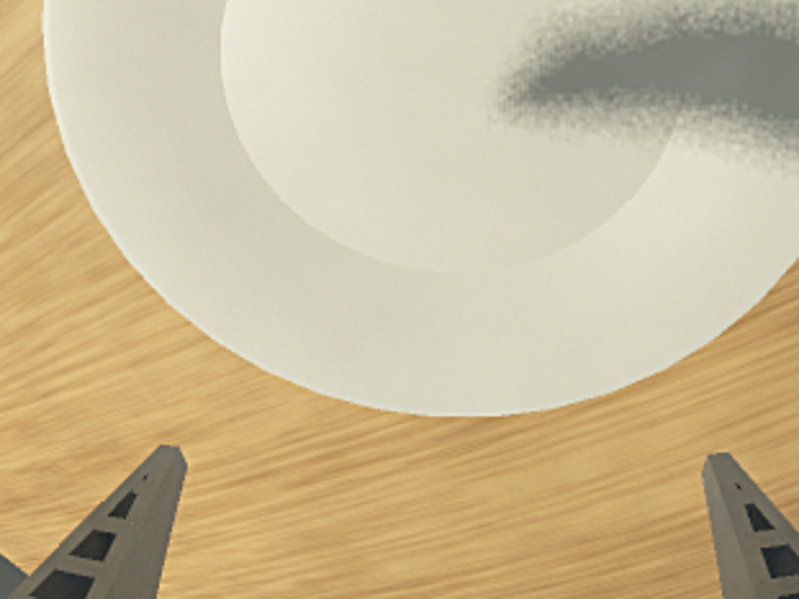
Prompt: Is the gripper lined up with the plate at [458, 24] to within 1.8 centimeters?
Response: no

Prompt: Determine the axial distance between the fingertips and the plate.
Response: about 11 centimeters

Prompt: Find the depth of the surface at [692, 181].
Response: about 21 centimeters

